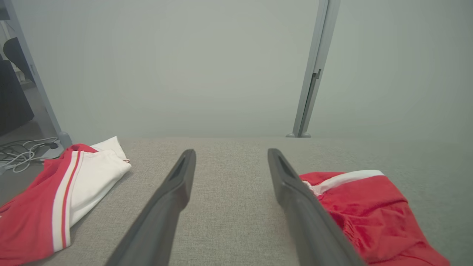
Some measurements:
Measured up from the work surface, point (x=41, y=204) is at 1.3 in.
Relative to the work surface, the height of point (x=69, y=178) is 1.2 in.
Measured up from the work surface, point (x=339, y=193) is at 1.2 in.
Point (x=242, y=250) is 0.0 in above the work surface.
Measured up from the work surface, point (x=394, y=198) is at 1.6 in.
